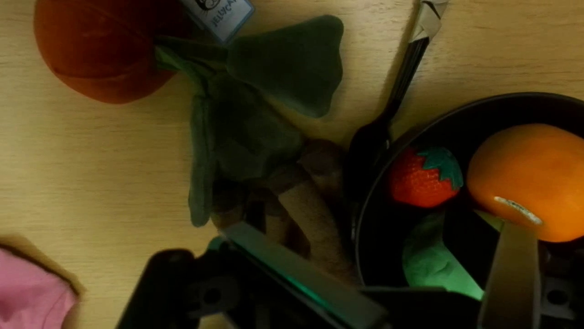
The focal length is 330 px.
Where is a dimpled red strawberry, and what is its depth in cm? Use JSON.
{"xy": [424, 172], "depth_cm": 20.3}
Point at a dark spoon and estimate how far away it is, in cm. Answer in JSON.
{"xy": [372, 138], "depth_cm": 23.8}
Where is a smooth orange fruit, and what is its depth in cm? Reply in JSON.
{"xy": [526, 168], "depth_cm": 18.1}
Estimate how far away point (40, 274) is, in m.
0.283
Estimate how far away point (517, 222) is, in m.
0.193
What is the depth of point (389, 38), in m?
0.228
